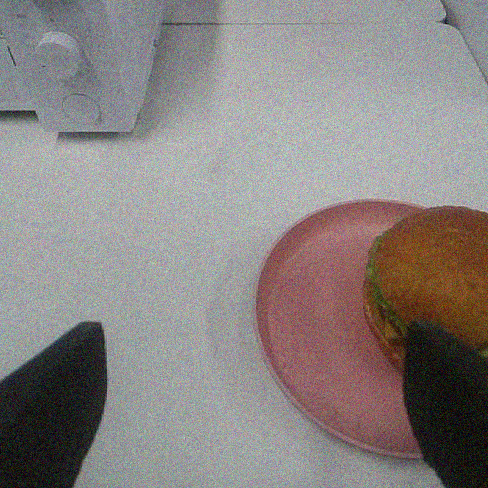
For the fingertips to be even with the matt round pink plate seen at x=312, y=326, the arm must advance 22.5 centimetres.
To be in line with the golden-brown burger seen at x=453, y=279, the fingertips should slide 11.8 centimetres right.
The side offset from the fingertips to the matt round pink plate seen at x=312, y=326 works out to 4.6 centimetres right.
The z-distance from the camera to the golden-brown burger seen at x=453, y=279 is 29.8 centimetres.
